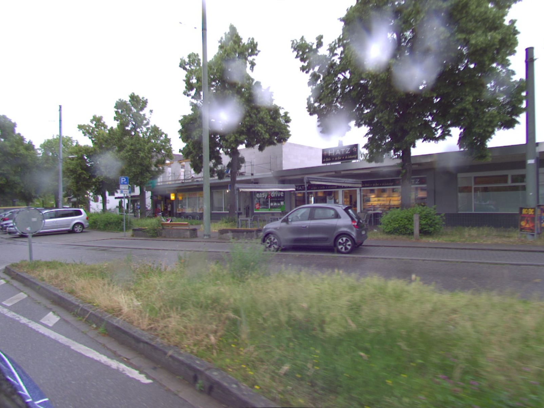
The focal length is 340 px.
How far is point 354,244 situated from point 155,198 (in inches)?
1390

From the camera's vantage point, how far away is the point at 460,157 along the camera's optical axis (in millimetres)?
16777

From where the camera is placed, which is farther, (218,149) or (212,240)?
(218,149)

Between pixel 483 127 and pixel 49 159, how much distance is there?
174 feet

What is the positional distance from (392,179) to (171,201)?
25.3 m

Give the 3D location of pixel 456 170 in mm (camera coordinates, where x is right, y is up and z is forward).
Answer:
(10087, 1804, 18217)

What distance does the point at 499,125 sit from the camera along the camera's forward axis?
1174 cm

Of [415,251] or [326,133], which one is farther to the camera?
[326,133]

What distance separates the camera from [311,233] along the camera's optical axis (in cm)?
1077

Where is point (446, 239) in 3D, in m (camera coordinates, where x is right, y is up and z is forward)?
(6.26, -1.24, 12.00)

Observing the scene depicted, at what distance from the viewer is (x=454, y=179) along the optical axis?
18.3 m

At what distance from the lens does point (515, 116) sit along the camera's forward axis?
12.9 meters

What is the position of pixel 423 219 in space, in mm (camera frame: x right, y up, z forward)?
(6210, -632, 13677)

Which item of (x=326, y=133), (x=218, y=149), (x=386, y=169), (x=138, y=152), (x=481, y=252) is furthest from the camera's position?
(x=138, y=152)

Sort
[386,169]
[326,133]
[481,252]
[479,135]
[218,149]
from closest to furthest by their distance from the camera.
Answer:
1. [481,252]
2. [479,135]
3. [326,133]
4. [386,169]
5. [218,149]

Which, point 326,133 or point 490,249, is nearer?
point 490,249

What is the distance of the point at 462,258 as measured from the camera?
880 centimetres

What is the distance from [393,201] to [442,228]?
13111 mm

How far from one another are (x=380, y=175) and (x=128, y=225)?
1709 cm

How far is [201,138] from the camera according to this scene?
1973 centimetres

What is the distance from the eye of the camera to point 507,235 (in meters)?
13.0

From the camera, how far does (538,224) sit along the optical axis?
11.1 metres

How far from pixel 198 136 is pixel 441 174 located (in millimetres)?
13861
